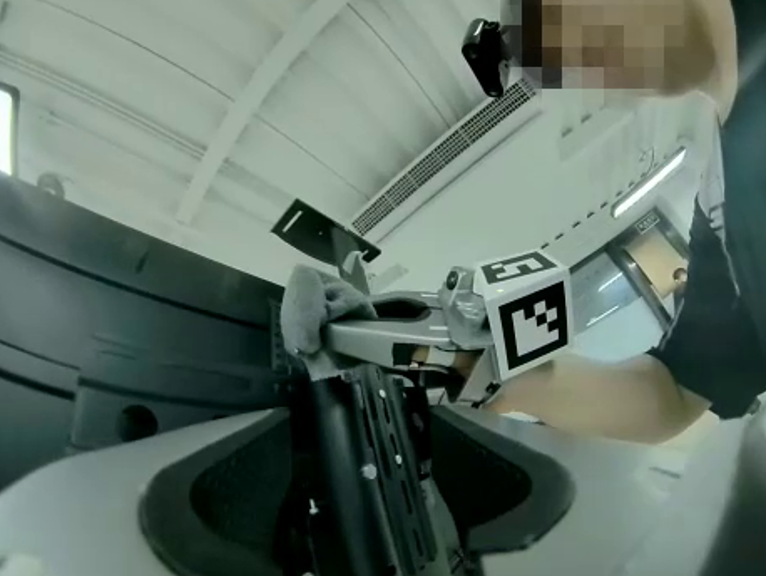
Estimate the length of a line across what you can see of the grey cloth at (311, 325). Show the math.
Actual size ≈ 6.9 cm
Edges: (291, 353), (342, 282)
Size in pixels = √((342 - 291)² + (353 - 282)²) = 87 px
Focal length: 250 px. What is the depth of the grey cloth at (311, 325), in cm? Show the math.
Distance from the camera = focal length × actual size / size in pixels = 250 × 6.9 / 87 = 19.8 cm
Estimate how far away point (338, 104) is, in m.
1.222
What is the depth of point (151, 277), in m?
0.284
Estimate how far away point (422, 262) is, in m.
2.072
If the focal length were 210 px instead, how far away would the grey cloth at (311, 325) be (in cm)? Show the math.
Distance from the camera = focal length × actual size / size in pixels = 210 × 6.9 / 87 = 16.7 cm
